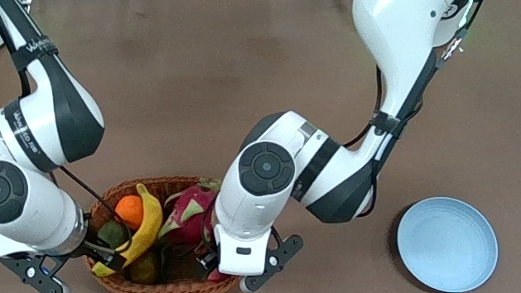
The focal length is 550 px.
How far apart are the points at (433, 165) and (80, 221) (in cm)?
80.2
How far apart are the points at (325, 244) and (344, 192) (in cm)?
42.2
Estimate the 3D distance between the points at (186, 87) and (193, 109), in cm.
5.5
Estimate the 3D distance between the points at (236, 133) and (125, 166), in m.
0.255
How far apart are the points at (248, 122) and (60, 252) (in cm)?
61.8
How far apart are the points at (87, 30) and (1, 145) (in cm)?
76.2
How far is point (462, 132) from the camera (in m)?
1.204
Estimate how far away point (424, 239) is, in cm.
111.0
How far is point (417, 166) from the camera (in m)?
1.175
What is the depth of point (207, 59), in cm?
126.4
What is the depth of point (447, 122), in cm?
120.9
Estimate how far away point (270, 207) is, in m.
0.670
